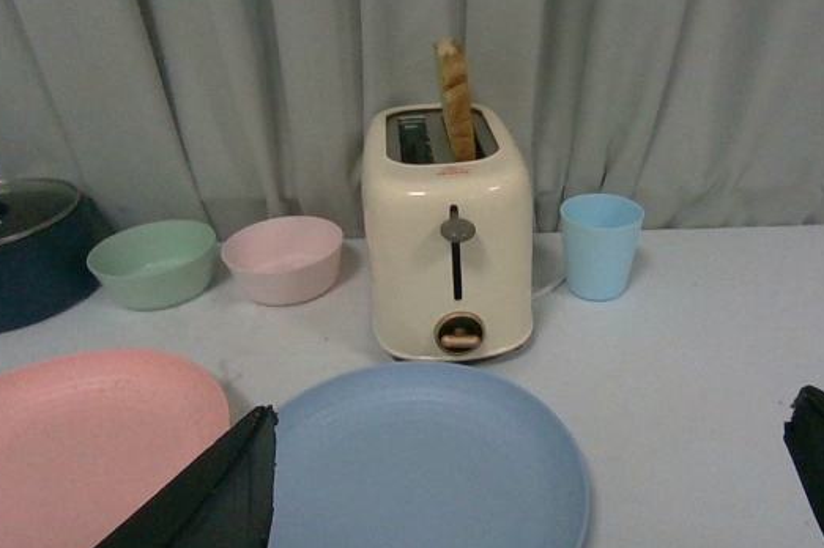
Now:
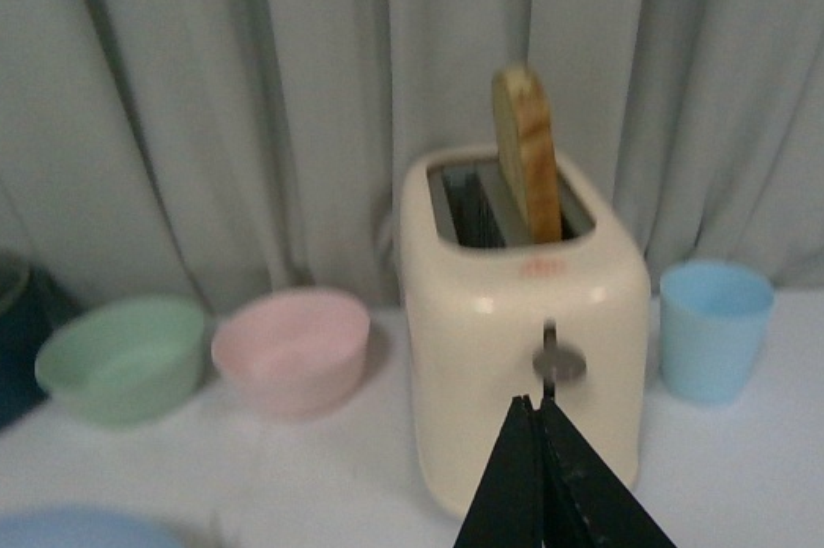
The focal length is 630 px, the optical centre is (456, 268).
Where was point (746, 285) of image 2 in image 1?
[627, 211]
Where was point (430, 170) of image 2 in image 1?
[389, 117]
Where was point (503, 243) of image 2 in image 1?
[432, 161]
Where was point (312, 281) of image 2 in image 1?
[300, 211]
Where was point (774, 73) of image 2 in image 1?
[649, 50]
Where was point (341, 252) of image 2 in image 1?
[323, 187]
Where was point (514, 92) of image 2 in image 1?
[442, 53]
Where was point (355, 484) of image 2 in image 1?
[327, 346]
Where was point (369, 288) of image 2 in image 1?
[344, 218]
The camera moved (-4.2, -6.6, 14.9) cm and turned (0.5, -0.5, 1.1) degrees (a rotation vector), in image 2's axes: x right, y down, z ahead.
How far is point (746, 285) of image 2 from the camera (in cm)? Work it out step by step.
Match in image 1: (627, 211)
Lens distortion: small
With the camera's turn undone = (627, 211) rotated by (-0.5, 0.5, -1.1) degrees = (632, 213)
Parallax in x = 632 - 746 = -114 px
Pixels from centre = 632 - 456 = 176 px
Depth = (focal length * move right - pixels from centre * move ahead) / parallax = (630 * (-4.2) - 176 * 14.9) / (-114) = (-2646 - 2622.4) / (-114) = -5268.4 / (-114) = 46.2 cm
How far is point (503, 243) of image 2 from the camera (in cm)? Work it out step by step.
Match in image 1: (432, 161)
Lens distortion: small
With the camera's turn undone = (432, 161) rotated by (-0.5, 0.5, -1.1) degrees = (436, 167)
Parallax in y = 167 - 243 = -76 px
Pixels from centre = 167 - 268 = -101 px
Depth = (focal length * move down - pixels from centre * move ahead) / parallax = (630 * (-6.6) - (-101) * 14.9) / (-76) = (-4158 - (-1504.9)) / (-76) = -2653.1 / (-76) = 34.9 cm
